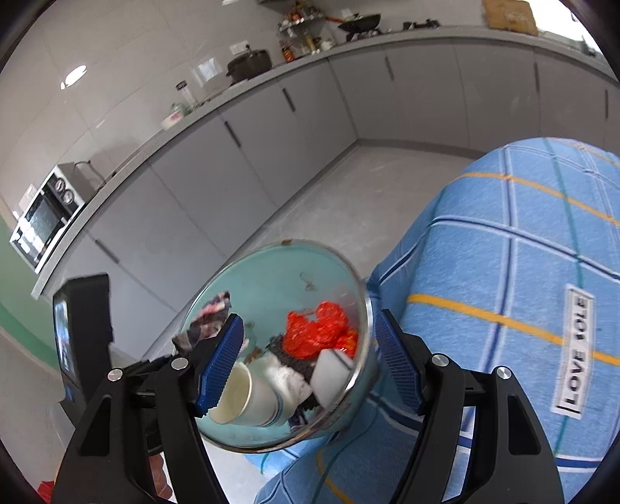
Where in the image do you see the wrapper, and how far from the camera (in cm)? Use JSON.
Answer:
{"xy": [314, 333], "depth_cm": 29.4}

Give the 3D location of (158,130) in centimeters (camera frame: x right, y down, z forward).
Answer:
(-94.3, -79.4, 116.3)

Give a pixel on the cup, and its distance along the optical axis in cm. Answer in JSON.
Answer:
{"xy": [248, 399], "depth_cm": 18.8}

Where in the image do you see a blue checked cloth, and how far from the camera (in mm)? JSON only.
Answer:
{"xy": [503, 271], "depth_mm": 129}

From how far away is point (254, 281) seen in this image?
305mm

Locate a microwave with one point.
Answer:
[42,216]

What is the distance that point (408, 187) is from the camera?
1.172m

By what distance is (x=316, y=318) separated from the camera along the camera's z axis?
1.039 feet

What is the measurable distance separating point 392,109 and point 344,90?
13.87 inches

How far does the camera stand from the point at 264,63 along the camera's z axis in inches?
42.92

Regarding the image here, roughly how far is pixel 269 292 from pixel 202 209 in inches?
34.40

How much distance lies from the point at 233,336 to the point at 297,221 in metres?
1.266

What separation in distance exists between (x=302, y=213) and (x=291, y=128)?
0.495 metres

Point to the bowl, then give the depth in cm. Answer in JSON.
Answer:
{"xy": [271, 279], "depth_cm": 30.7}

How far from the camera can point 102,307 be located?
9.2cm

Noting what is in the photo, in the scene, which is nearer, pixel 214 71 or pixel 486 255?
pixel 486 255

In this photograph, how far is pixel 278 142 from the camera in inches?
46.52

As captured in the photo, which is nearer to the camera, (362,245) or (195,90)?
(362,245)

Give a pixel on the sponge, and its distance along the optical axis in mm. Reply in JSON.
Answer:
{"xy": [329, 374], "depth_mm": 234}

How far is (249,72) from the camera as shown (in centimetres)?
110.9

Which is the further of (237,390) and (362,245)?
(362,245)

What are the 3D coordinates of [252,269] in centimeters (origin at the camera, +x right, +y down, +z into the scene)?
(-6.7, 1.7, 29.4)

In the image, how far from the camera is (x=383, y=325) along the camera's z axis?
4.10 inches
